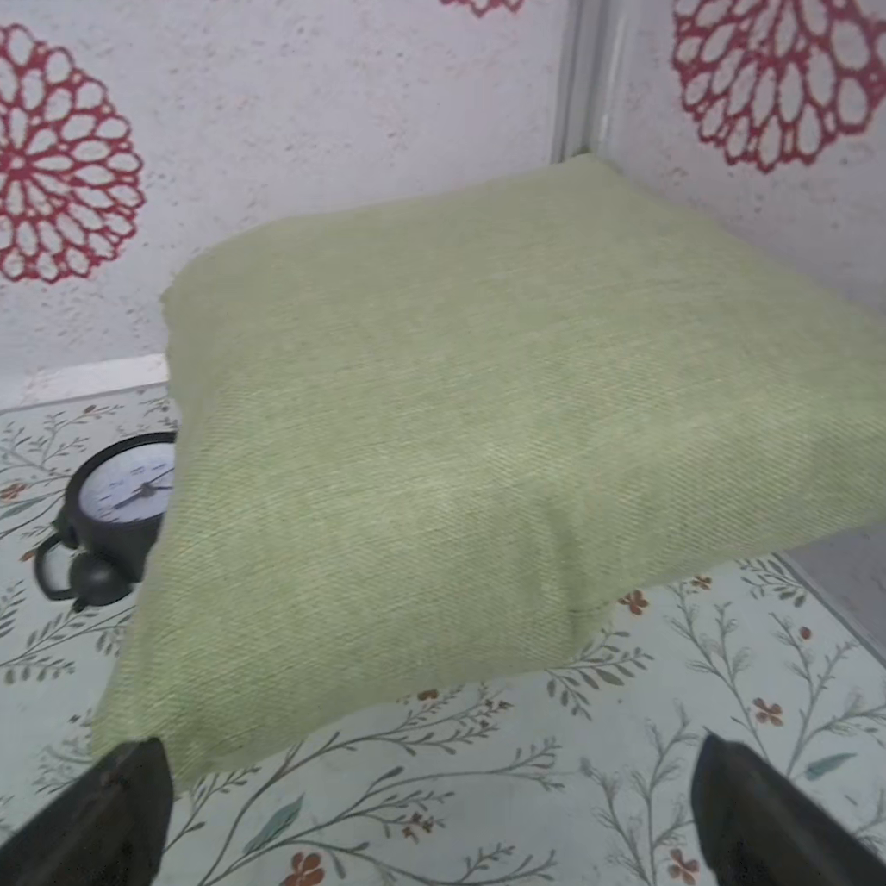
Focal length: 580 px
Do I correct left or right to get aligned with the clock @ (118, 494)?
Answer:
From what I can see, left.
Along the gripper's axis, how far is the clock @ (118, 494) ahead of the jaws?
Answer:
0.24 metres ahead.
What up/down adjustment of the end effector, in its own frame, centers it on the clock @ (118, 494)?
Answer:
Shift 0.09 metres down.
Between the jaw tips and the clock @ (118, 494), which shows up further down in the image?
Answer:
In the image, the jaw tips appear further down.
